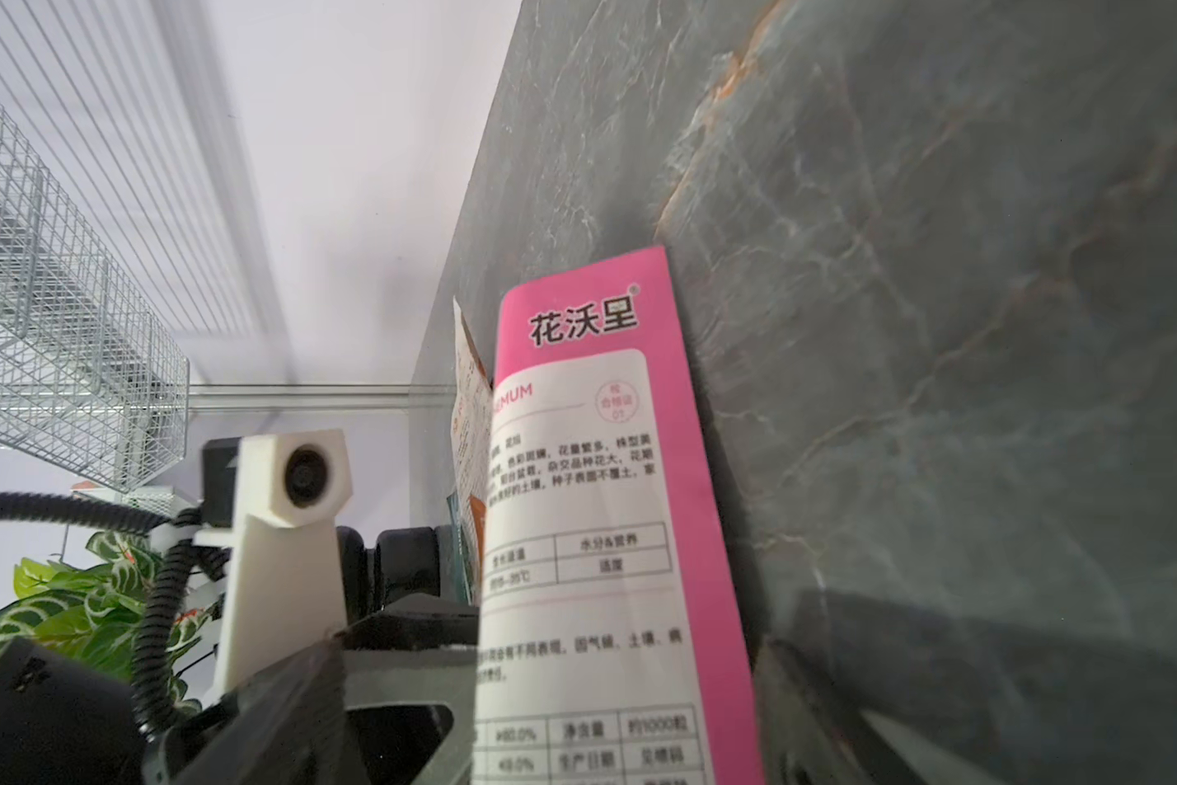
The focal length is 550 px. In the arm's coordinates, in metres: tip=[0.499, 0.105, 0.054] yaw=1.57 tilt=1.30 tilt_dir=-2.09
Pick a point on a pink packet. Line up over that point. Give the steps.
Pink packet: at (619, 776)
Where the gripper would land: (623, 666)
Error right in the picture ≈ 0.004 m
Error up in the picture ≈ -0.014 m
Picture right, in the arm's axes = (cos(yaw), sin(yaw)) = (cos(1.57), sin(1.57)) = (0.001, 1.000)
Picture up, in the arm's axes = (-sin(yaw), cos(yaw)) = (-1.000, 0.001)
Move = error right × picture right + error up × picture up = 0.004 × (0.001, 1.000) + (-0.014) × (-1.000, 0.001) = (0.014, 0.004) m
Goal = tip + move = (0.499, 0.105) + (0.014, 0.004) = (0.513, 0.109) m
Length of the move = √(0.014² + 0.004²) = 0.015 m
Lined up to begin with (within 0.02 m)? 0.015 < 0.02, so yes
